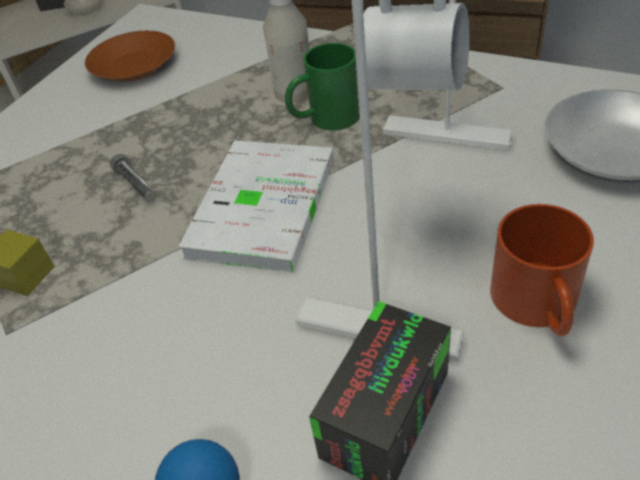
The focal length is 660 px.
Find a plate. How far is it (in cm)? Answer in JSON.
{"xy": [130, 55], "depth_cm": 106.8}
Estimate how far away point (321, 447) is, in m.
0.538
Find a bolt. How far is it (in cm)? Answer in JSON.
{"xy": [132, 176], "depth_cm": 82.0}
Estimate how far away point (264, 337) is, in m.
0.653
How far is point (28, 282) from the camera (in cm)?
71.8
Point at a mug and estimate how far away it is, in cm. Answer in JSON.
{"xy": [328, 87], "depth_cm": 82.8}
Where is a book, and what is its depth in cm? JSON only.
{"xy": [259, 206], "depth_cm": 75.5}
